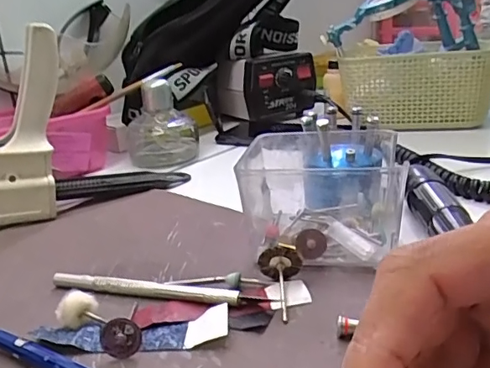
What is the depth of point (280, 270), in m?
0.259
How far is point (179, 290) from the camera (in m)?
0.279
